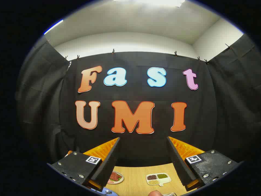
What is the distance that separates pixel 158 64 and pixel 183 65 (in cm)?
28.6

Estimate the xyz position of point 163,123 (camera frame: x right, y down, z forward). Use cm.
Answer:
(26.7, 23.7, 66.4)

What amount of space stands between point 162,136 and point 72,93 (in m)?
1.031

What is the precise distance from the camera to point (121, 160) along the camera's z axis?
0.616 metres

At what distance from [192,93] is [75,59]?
152.6 centimetres

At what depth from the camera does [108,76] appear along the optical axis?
2.709 feet

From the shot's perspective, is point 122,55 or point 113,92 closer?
point 113,92

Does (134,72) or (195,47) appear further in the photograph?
(195,47)

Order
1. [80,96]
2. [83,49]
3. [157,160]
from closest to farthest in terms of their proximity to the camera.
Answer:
[157,160], [80,96], [83,49]

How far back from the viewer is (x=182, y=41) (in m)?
1.605

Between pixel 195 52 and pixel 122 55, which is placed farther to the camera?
pixel 195 52

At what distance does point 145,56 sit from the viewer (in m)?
0.846

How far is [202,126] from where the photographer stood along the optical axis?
1.970ft

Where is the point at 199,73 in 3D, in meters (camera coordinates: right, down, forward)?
(0.742, -0.323, 0.738)

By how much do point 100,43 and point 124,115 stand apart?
171.5 centimetres

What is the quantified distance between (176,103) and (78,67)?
3.938 feet

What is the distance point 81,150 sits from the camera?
70.5 cm

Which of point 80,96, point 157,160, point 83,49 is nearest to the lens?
point 157,160

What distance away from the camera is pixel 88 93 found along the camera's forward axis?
818mm

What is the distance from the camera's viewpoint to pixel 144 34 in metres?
1.553

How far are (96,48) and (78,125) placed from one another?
1.543 m

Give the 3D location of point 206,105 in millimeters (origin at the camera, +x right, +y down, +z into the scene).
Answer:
(746, 81, 642)

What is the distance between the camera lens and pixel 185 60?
2.621 feet
